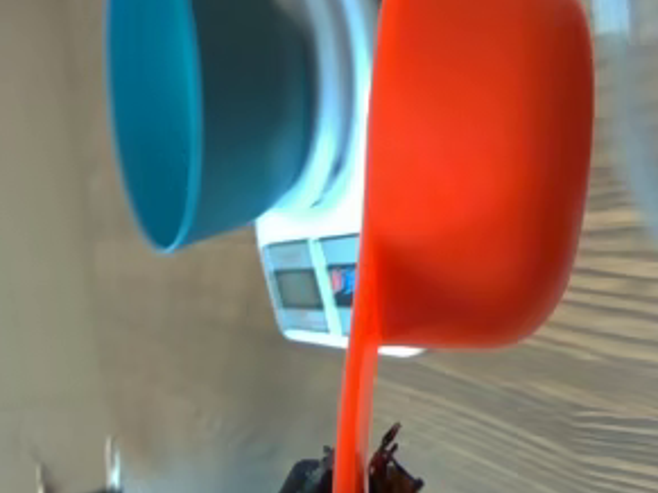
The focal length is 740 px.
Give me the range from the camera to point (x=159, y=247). 383mm
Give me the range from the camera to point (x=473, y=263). 95mm
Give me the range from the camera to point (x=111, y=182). 951mm
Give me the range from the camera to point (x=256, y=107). 317mm
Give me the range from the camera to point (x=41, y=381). 1102mm
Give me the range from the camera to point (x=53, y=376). 1111mm
